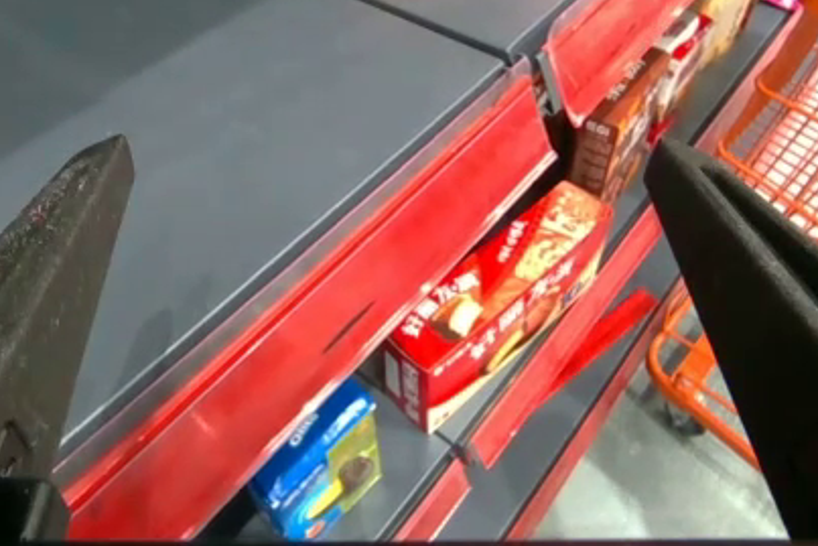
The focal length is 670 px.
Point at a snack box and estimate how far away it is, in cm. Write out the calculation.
Position in the image: (321, 471)
Opposite edges: (270, 521), (372, 419)
Span in the image = sqrt((372 - 270)^2 + (521 - 419)^2) = 144 px
Physical span ≈ 9.5 cm
Distance = focal length * physical span / span in the image = 670 * 9.5 / 144 = 44.2 cm
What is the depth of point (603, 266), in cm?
66.0
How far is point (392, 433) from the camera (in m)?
0.557
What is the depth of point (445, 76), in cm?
24.8
